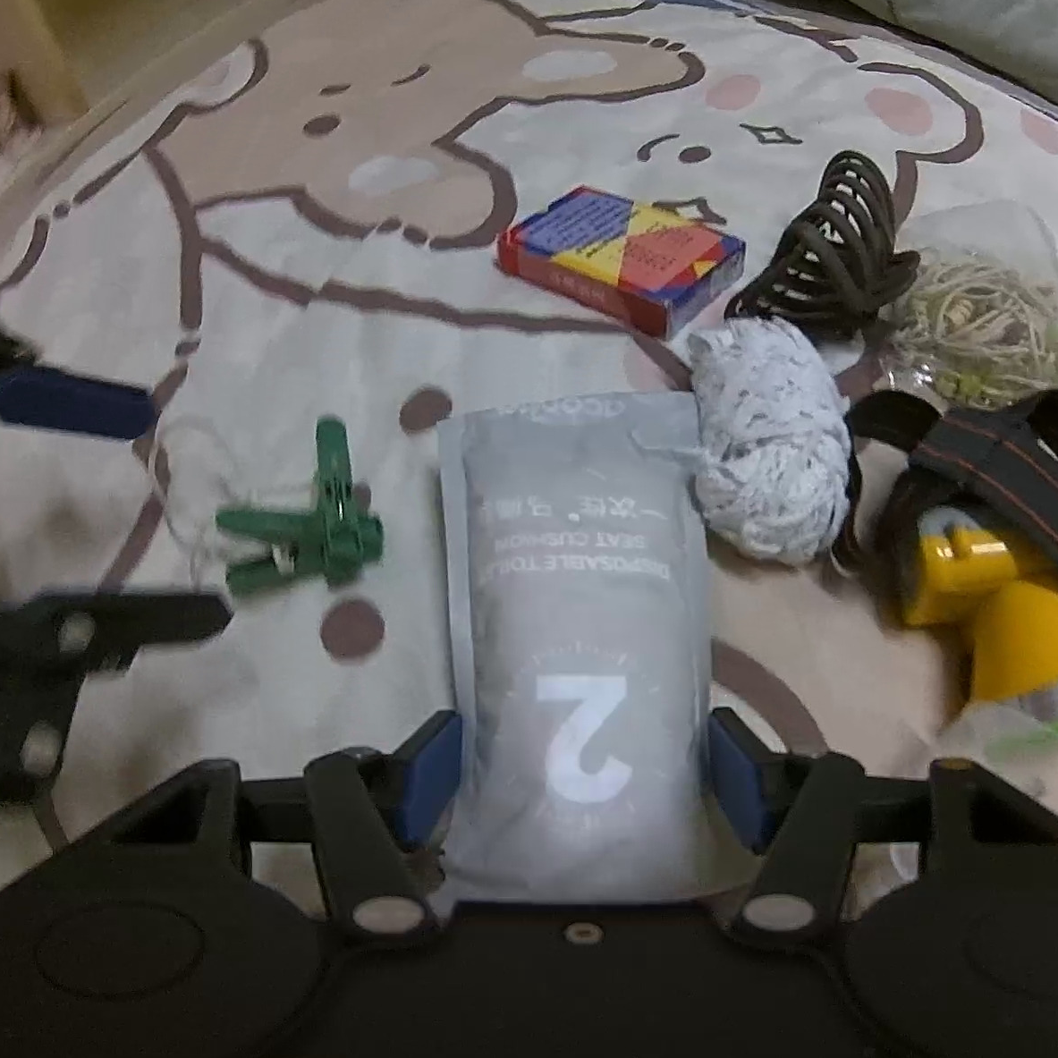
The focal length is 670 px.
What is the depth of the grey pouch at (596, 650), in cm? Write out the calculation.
Actual span ~ 5.7 cm
Edge pixels: (451, 659), (710, 644)
Span in the image = sqrt((710 - 451)**2 + (659 - 644)**2) = 259 px
Depth = focal length * actual span / span in the image = 670 * 5.7 / 259 = 14.7 cm
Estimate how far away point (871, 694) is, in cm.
17.9
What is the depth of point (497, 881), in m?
0.12
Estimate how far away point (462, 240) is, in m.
0.27
